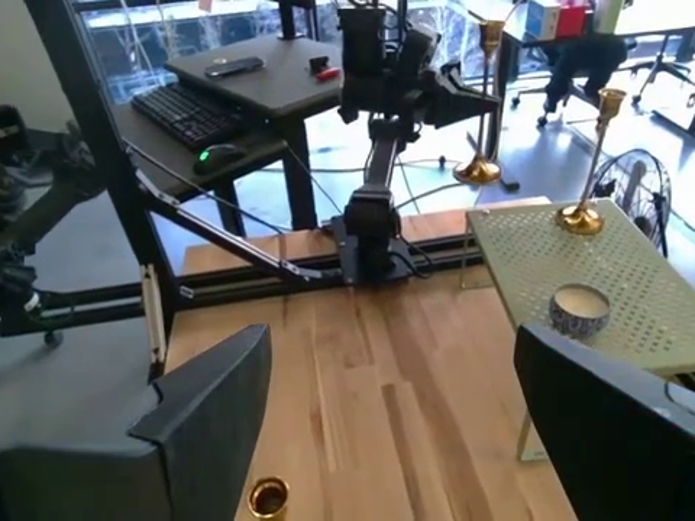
Judging from the image, how far is pixel (650, 363) from pixel (368, 200)? In mm, please. ~452 millimeters.
Let me know the depth of pixel (94, 249). In mm, please. ~2421 millimeters.
Estimate the distance between the camera and pixel (288, 80). In mm, please. ~1304 millimeters.
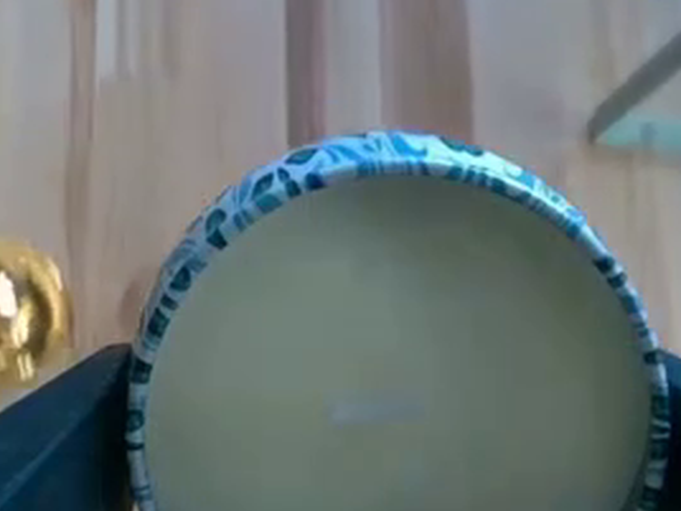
Judging from the image, how far is pixel (580, 130) from pixel (364, 392)? In mm, please. ~332 millimeters.
Let me know the depth of pixel (359, 87). In mm, please. ~389 millimeters.
Estimate the distance between the camera and pixel (542, 64). In mm, please. ~400 millimeters.
